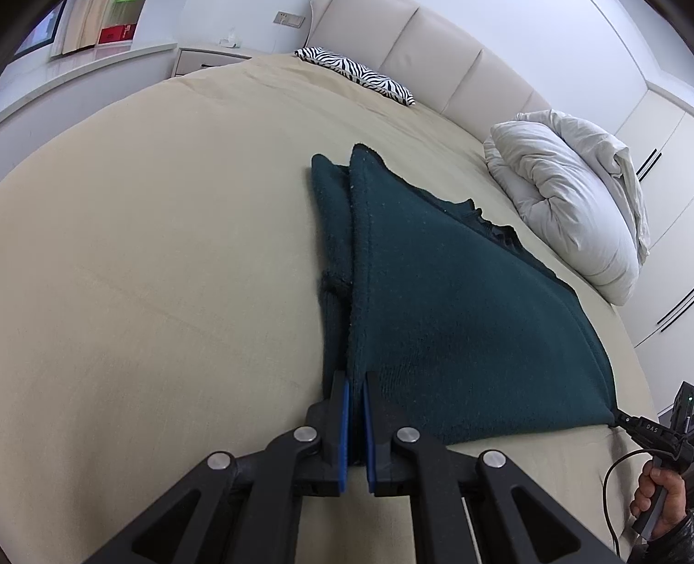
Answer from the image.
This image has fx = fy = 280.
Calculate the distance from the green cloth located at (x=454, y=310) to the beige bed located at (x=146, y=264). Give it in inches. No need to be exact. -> 7 inches
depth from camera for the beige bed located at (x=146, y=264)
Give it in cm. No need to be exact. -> 11 centimeters
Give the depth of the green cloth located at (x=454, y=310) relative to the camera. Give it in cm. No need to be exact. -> 17 centimeters
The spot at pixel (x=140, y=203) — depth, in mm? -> 135 millimeters
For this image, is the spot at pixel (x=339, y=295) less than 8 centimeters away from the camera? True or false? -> false
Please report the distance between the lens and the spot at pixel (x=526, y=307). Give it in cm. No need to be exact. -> 23 centimeters
